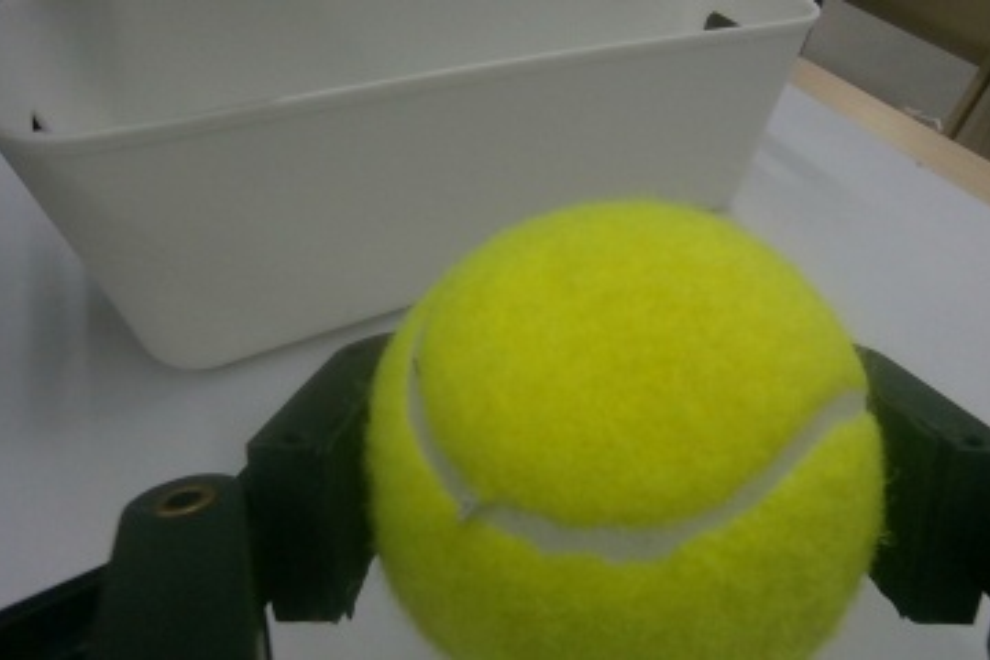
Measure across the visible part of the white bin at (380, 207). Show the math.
Actual size ~ 25.8 cm
Edges: (26, 184), (738, 184)
Size in pixels = 738 - 26 = 712 px
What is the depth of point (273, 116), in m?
0.15
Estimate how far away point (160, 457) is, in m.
0.18
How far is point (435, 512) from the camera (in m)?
0.07
